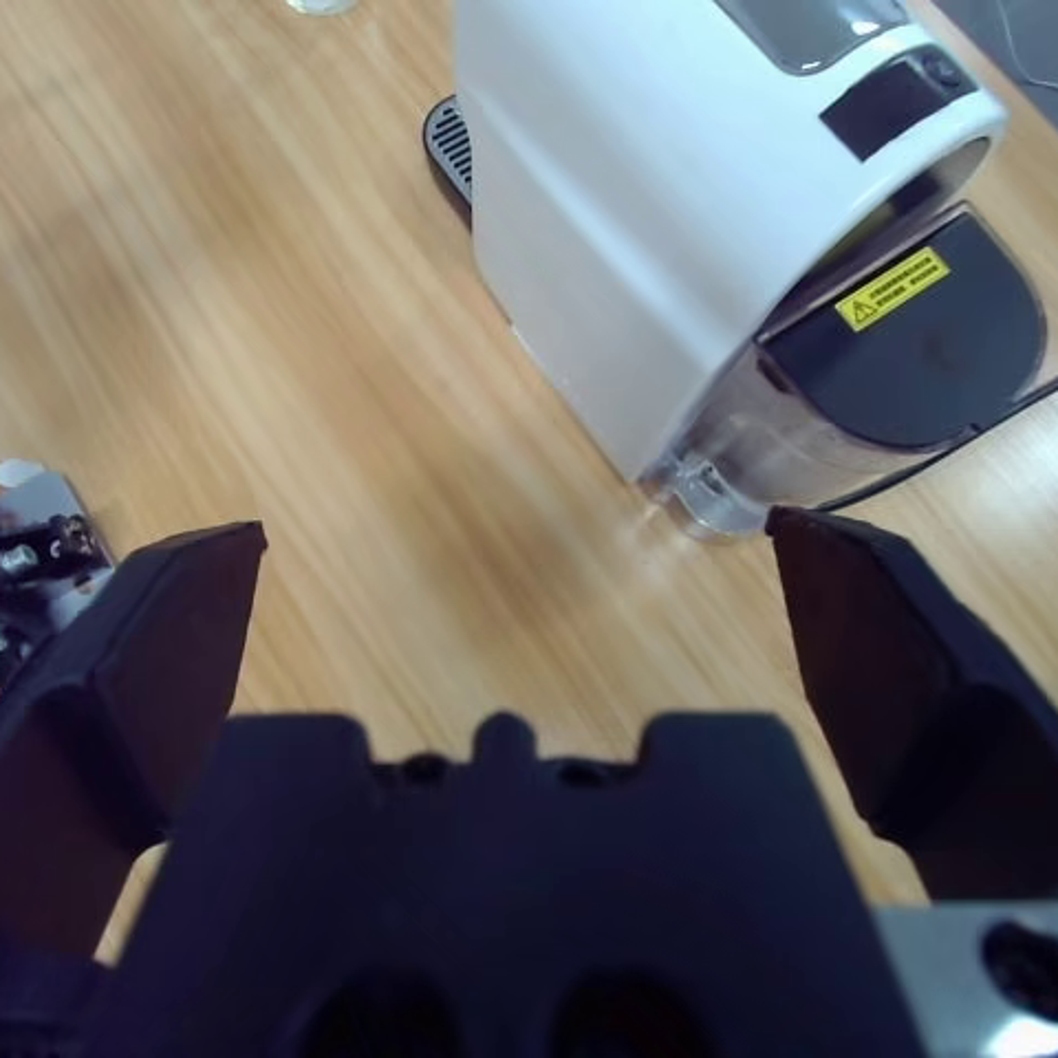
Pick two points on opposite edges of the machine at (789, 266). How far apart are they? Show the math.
Actual size ~ 26.0 cm
Edges: (479, 266), (1017, 266)
Apparent size = 1017 - 479 = 538 px
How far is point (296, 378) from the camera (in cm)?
39.4
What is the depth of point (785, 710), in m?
0.366
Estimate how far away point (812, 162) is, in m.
0.188
